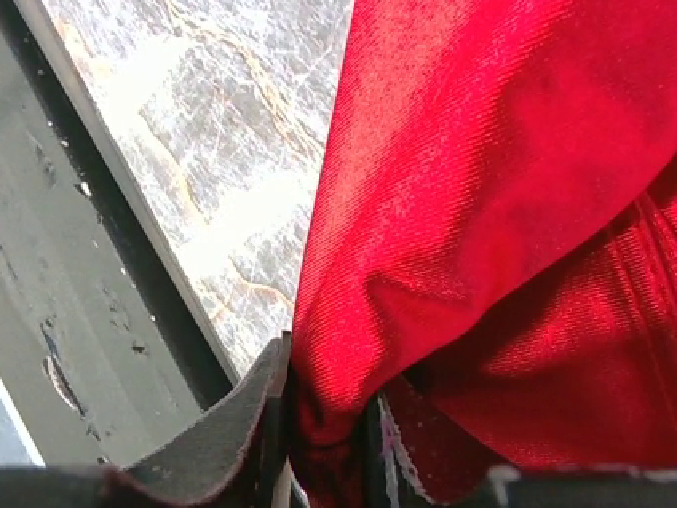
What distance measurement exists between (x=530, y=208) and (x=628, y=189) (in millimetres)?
16

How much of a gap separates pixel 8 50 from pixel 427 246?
7.00 inches

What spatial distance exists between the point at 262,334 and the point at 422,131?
0.088 meters

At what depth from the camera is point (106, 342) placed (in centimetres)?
21.9

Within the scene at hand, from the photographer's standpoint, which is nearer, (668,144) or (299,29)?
(668,144)

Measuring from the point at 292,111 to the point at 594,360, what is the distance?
0.087m

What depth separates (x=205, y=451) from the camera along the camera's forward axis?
0.084 meters

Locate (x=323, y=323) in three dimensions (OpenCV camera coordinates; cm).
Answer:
(-0.3, 1.3, 11.5)

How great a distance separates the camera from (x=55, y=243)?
0.221 meters

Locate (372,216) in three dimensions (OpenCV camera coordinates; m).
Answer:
(0.006, -0.007, 0.111)

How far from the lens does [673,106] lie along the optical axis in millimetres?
98

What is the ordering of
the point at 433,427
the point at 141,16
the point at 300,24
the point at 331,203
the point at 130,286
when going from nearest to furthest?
the point at 433,427 < the point at 331,203 < the point at 300,24 < the point at 141,16 < the point at 130,286

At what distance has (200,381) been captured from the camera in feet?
0.657

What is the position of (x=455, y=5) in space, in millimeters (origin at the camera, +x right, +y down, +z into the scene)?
(20, -42, 106)

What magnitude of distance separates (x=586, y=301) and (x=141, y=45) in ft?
0.440

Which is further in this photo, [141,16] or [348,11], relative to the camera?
[141,16]

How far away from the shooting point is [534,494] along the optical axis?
0.127 ft

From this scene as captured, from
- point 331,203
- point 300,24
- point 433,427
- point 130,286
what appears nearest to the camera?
point 433,427

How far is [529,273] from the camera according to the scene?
0.112 metres

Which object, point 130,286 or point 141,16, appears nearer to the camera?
point 141,16

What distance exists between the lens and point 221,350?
0.192 metres

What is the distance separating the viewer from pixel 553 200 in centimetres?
10.4
